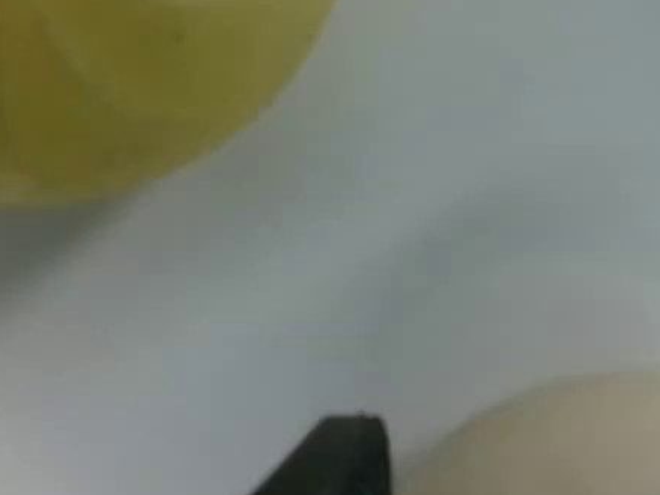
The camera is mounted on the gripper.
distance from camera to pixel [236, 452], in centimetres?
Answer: 15.7 cm or so.
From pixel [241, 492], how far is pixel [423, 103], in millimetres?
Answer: Roughly 48 mm in a straight line.
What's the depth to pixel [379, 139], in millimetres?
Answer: About 149 mm from the camera.
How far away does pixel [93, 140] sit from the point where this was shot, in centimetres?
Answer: Its depth is about 10.9 cm.
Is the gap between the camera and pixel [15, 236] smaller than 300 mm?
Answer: Yes
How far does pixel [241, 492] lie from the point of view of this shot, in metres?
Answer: It's about 0.159 m away.
